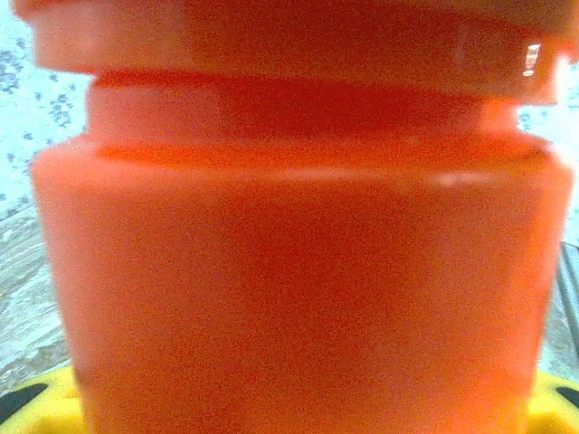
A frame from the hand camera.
(1) what is distance between pixel column 38, row 259 and pixel column 18, row 207
(in millimeters) Return JSON.
Solution: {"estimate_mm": 131}
(2) what is distance between pixel column 24, row 379 and pixel column 46, row 87
(in millimeters) Return JSON.
Solution: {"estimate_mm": 373}
(3) what is distance between pixel column 46, row 329 and pixel column 31, row 45
(in millimeters) Return JSON.
Solution: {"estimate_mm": 350}
(4) What's the depth of pixel column 31, row 45 in this frame, in millimeters? Return JSON.
Solution: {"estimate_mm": 439}
(5) Depth reading at pixel column 18, row 207, in millimeters? Return JSON.
Solution: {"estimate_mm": 487}
(6) What's the camera's distance to pixel column 46, row 329, in millimeters? Return JSON.
Solution: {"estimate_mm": 343}
(7) In terms of depth, which comes first from the camera: pixel column 38, row 259 or pixel column 46, row 87? Return JSON.
Solution: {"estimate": "pixel column 38, row 259"}
(8) How far back from the lens is pixel column 4, row 183, in millimeters? Return JSON.
Solution: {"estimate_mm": 463}
